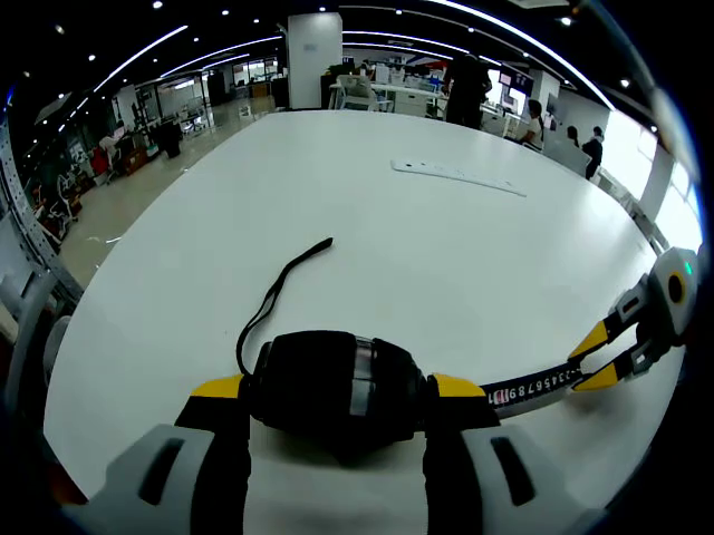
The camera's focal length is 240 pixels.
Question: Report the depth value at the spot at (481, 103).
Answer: I'd estimate 191.8 cm.

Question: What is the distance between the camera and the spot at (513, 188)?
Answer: Around 38.2 cm.

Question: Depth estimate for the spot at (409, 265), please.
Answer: Somewhere near 22.6 cm.

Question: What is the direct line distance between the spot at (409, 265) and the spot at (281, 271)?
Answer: Roughly 12.4 cm in a straight line.

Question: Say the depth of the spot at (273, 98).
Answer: About 421.2 cm from the camera.

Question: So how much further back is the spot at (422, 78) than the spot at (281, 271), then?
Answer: By about 316.6 cm.

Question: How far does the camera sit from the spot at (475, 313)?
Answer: About 18.9 cm.

